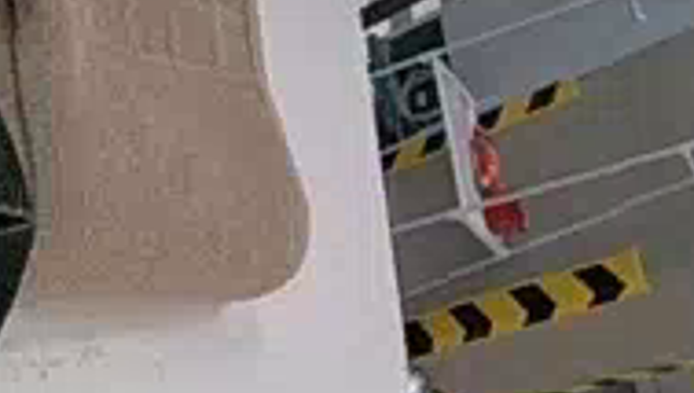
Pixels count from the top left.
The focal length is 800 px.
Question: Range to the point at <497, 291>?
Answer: 229.8cm.

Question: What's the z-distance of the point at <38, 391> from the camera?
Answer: 27.9cm.

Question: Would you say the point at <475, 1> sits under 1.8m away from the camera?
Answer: No.

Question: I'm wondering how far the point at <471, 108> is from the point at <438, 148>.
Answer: 23.4cm.

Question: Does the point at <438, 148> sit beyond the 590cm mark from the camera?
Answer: No.

